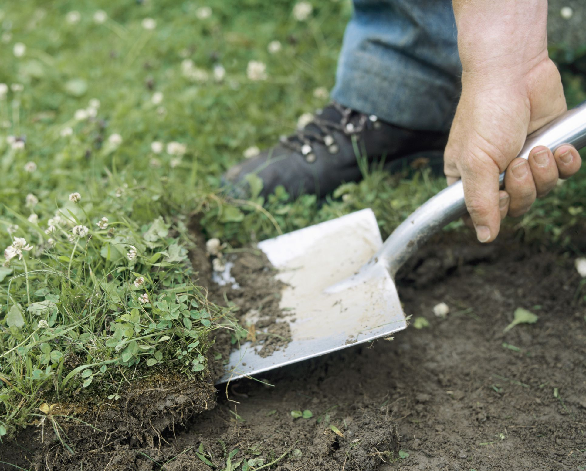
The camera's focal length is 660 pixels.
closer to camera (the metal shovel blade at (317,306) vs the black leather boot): The metal shovel blade.
